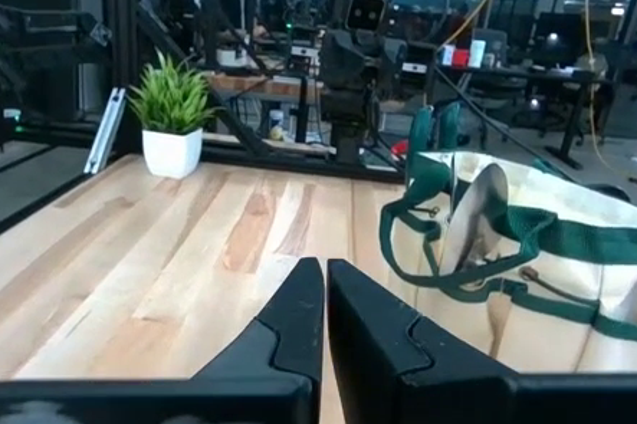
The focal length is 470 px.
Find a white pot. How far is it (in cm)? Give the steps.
Location: (170, 150)
Endpoints: (144, 155), (199, 154)
Size in pixels = √((199 - 144)² + (155 - 154)²) = 55 px
Real size ≈ 7.8 cm
Depth = focal length · real size / size in pixels = 470 · 7.8 / 55 = 66.7 cm
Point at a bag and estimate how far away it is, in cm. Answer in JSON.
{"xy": [554, 299], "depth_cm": 24.8}
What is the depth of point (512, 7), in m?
4.122
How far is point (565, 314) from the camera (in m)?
0.247
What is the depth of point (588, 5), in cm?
409.6
